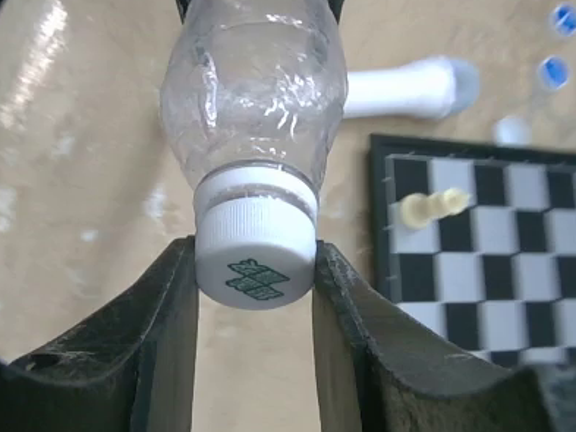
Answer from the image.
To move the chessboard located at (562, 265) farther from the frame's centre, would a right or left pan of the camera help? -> Left.
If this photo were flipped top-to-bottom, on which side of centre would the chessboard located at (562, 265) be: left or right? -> Right.
